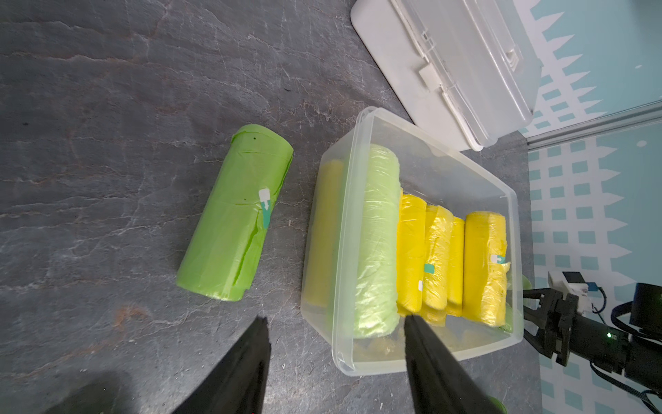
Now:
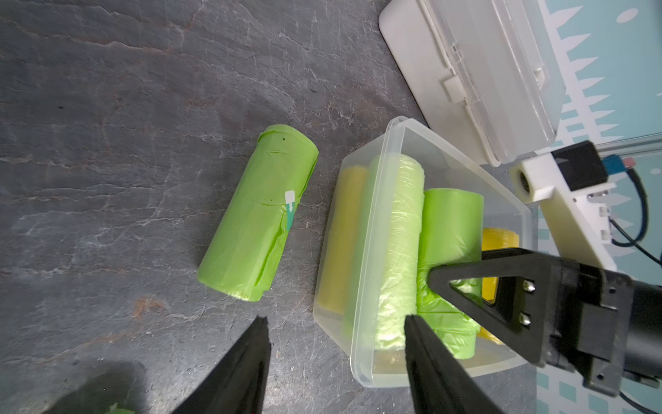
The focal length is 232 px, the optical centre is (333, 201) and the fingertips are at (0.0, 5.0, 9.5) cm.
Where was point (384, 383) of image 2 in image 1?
[367, 371]
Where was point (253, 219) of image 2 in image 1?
[228, 219]
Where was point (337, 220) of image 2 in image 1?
[319, 215]
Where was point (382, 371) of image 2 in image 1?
[365, 359]
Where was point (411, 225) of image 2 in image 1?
[387, 213]
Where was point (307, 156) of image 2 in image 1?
[280, 153]
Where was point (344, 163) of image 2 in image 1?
[323, 158]
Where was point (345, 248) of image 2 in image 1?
[326, 242]
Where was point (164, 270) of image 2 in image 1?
[144, 278]
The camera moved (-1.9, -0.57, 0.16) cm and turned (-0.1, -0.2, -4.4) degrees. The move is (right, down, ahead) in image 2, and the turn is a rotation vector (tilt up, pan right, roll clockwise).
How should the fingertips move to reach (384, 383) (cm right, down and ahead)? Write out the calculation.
Same point in image 1: (367, 371)
Lens distortion: small
With the camera's turn undone = (367, 371) rotated by (0.1, 0.2, 4.4) degrees = (355, 373)
Disparity in x = 355 - 384 = -29 px
Pixels from centre = 355 - 333 = 22 px
Depth = (focal length * move right - pixels from centre * move ahead) / disparity = (232 * (-1.9) - 22 * 0.16) / (-29) = (-440.8 - 3.52) / (-29) = -444.32 / (-29) = 15.3 cm
Right of the camera ~ 3.3 cm
Down from the camera ~ 11.3 cm
Offset = (right, down, depth) - fingertips = (3.3, 11.3, 15.3) - (0.0, 5.0, 9.5) = (3.3, 6.3, 5.8) cm
Between the fingers? no
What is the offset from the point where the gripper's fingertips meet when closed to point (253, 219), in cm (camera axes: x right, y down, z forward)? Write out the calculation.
Same point in image 1: (228, 219)
Lens distortion: small
With the camera's turn undone = (228, 219) rotated by (0.1, 0.2, 4.4) degrees = (228, 211)
Disparity in x = 228 - 253 = -25 px
Pixels from centre = 228 - 333 = -105 px
Depth = (focal length * move right - pixels from centre * move ahead) / disparity = (232 * (-1.9) - (-105) * 0.16) / (-25) = (-440.8 - (-16.8)) / (-25) = -424 / (-25) = 17.0 cm
Right of the camera = (x - centre x) * depth / focal length = (253 - 333) * 17.0 / 232 = -5.9 cm
Down from the camera = (y - centre y) * depth / focal length = (219 - 201) * 17.0 / 232 = 1.3 cm
Offset = (right, down, depth) - fingertips = (-5.9, 1.3, 17.0) - (0.0, 5.0, 9.5) = (-5.9, -3.7, 7.5) cm
Between the fingers? no
